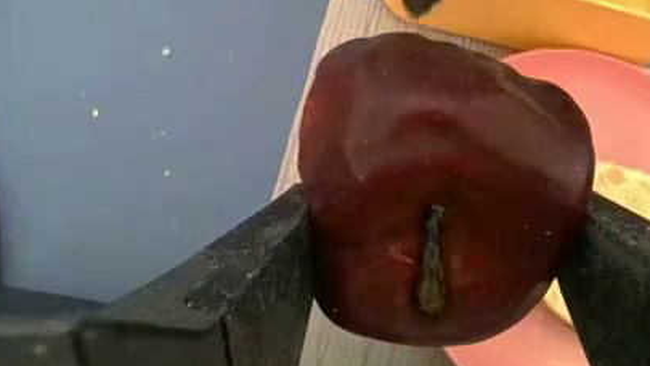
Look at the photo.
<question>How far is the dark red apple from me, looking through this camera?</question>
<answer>8.7 centimeters</answer>
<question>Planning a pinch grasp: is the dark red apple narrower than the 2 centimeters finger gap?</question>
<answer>no</answer>
